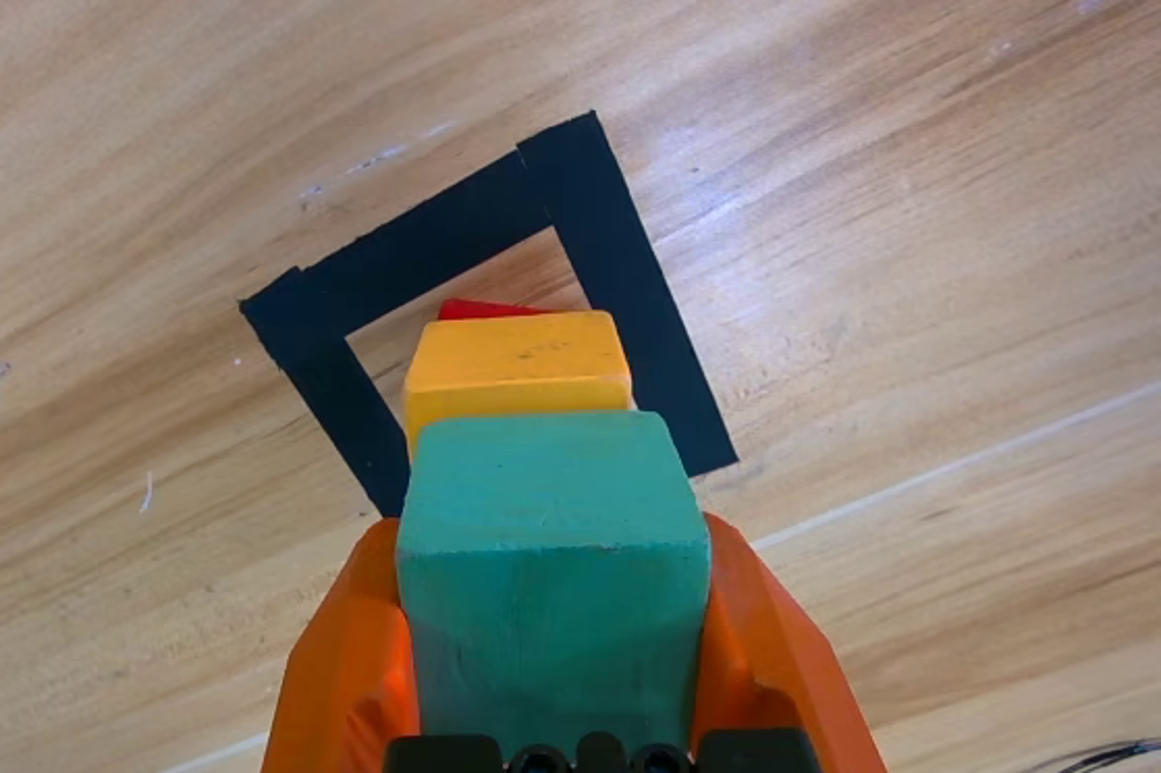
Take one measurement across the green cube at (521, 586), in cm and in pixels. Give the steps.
Actual span ≈ 4.1 cm
Opposite edges: (402, 592), (711, 578)
Apparent span = √((711 - 402)² + (592 - 578)²) = 309 px
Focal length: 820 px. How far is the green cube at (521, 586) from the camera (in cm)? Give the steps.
Distance = focal length · actual span / apparent span = 820 · 4.1 / 309 = 10.9 cm
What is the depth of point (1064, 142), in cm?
19.0
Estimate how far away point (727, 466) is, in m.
0.234
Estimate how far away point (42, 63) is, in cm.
18.9
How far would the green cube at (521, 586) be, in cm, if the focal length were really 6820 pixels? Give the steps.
Distance = focal length · actual span / apparent span = 6820 · 4.1 / 309 = 90.5 cm
